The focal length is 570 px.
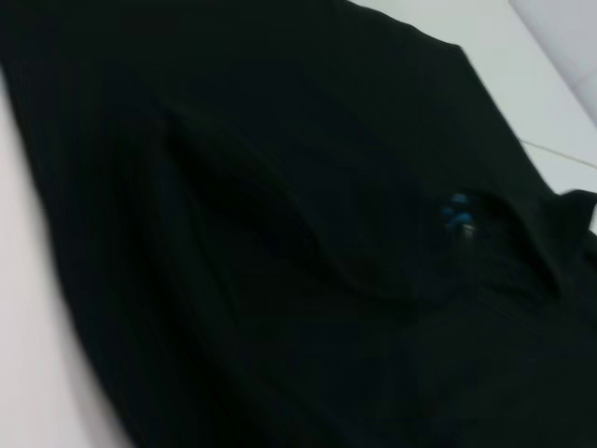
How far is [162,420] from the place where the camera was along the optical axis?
0.639 feet

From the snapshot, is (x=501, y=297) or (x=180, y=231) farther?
(x=501, y=297)

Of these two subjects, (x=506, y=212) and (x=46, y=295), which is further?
(x=506, y=212)

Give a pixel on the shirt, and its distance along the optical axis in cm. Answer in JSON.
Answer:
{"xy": [280, 260], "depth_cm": 27.3}

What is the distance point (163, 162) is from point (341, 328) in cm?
11.4

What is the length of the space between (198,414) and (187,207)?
9.1 centimetres

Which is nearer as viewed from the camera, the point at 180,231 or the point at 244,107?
the point at 180,231

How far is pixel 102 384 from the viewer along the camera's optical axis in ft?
0.621

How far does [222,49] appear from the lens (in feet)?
1.130

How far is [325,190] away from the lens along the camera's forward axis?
331mm

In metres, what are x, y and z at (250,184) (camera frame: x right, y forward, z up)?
(-0.020, 0.277, 0.021)

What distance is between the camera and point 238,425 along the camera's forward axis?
8.24 inches

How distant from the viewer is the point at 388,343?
286 mm

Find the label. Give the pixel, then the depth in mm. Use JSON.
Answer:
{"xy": [458, 214], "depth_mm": 414}

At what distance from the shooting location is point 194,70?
31.6 centimetres

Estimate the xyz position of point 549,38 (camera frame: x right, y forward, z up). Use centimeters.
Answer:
(42.3, 94.3, 31.0)

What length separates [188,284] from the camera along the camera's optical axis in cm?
22.4

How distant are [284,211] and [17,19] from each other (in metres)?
0.148

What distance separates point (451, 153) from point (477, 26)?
1.221ft
